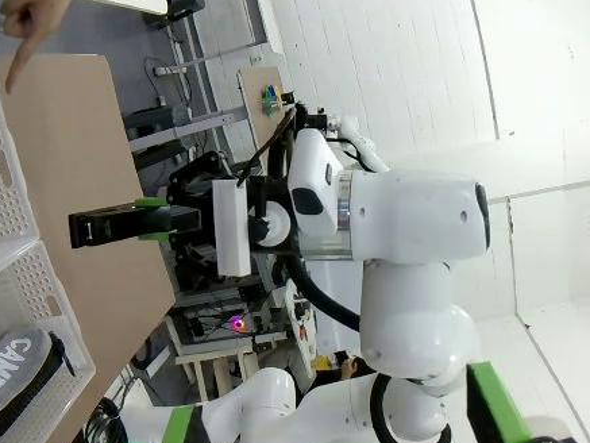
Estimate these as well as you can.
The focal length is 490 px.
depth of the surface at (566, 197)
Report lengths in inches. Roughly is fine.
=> 153 in.
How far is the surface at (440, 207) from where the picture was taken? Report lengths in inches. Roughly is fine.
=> 16 in.
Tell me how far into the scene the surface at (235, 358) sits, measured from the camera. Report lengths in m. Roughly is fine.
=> 3.11 m.
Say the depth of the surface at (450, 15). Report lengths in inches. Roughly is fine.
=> 141 in.
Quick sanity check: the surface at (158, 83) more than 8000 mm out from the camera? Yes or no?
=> No.
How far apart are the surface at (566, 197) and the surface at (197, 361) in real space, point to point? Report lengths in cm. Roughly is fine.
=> 334 cm.
